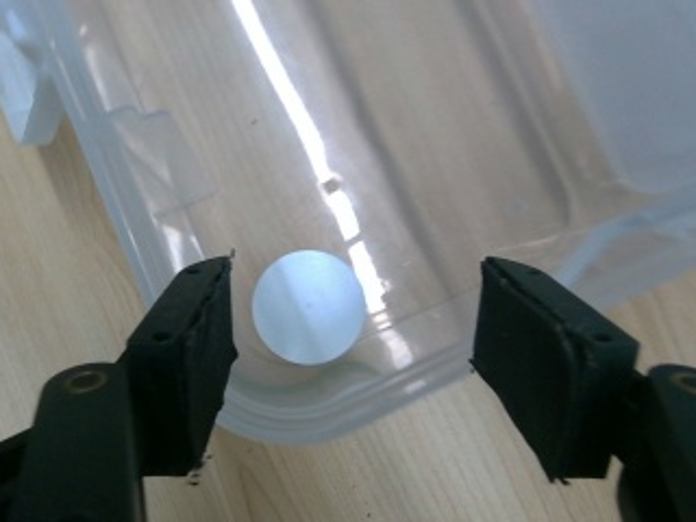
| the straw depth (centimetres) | not found |
| small white round ball position in the image | <307, 305> |
